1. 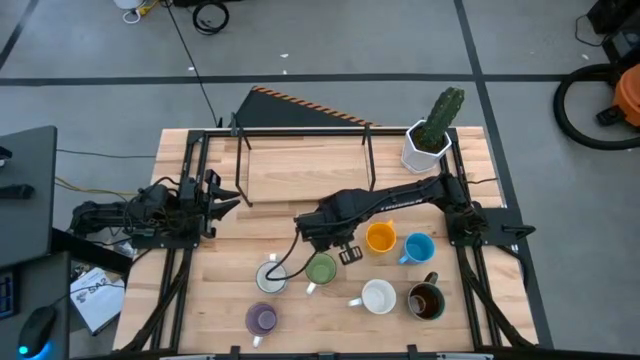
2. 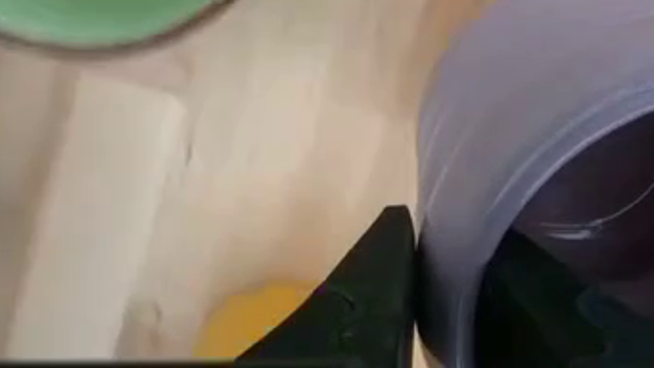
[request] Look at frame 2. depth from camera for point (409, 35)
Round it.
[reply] Close to 23 cm.
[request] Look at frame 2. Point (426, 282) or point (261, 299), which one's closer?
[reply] That would be point (426, 282).
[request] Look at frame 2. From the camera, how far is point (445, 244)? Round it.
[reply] It's 9 cm away.
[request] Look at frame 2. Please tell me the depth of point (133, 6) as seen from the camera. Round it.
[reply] That's 13 cm.
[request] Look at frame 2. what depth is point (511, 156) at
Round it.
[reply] That's 8 cm.
